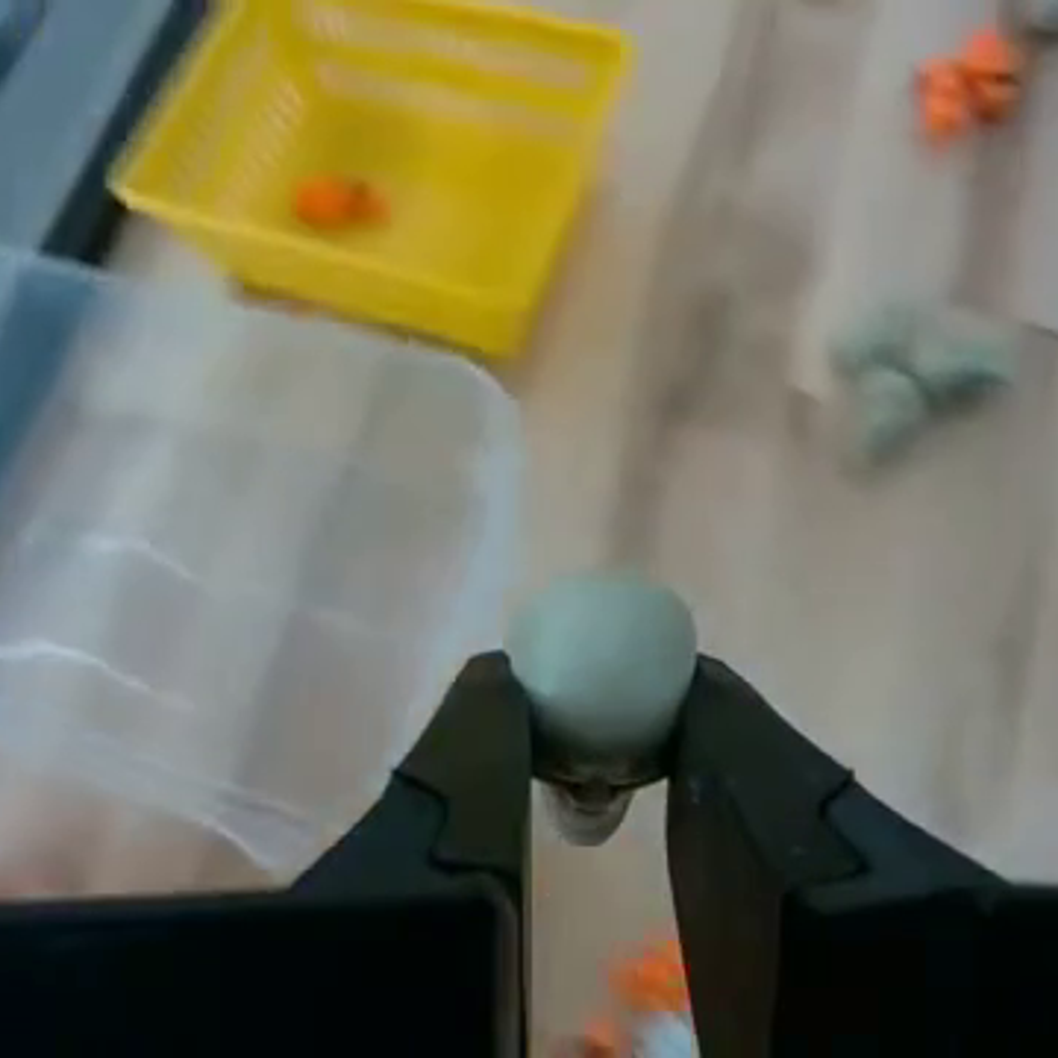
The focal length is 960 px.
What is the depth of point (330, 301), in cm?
35.2
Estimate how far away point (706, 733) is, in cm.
8.5
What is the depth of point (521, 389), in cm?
34.4
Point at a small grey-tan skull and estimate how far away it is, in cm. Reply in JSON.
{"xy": [601, 659], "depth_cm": 9.9}
